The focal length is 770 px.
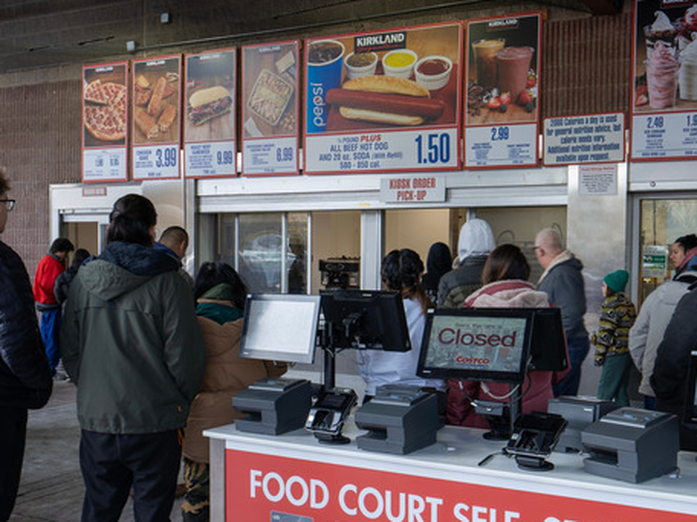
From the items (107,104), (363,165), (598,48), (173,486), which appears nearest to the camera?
(173,486)

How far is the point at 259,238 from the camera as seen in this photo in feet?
27.6

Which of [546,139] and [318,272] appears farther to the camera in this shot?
[318,272]

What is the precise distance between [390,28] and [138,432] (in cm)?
512

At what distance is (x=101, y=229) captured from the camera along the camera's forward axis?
9356 mm

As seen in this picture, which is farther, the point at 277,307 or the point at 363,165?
the point at 363,165

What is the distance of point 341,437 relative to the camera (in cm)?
290

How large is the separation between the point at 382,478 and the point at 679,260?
121 inches

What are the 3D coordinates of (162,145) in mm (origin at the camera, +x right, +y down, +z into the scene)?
(-1970, -1238, 8594)

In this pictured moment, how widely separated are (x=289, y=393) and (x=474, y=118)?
4.16 m

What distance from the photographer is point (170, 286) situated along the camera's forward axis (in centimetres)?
302

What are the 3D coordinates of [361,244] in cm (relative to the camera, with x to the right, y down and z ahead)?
(14, -16, 757)

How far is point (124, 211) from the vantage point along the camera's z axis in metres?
3.09

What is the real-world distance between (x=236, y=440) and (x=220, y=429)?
0.12m

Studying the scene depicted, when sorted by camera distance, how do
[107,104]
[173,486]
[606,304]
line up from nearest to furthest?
1. [173,486]
2. [606,304]
3. [107,104]

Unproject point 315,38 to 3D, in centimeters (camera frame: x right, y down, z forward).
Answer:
(-30, -214, 754)

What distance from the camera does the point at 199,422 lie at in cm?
342

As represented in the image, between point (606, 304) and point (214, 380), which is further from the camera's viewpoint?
point (606, 304)

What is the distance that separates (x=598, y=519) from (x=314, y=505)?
1.08 m

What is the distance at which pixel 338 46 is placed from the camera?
7.39 m

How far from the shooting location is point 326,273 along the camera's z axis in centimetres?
796

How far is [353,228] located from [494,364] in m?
4.98

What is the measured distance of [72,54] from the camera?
9.24m
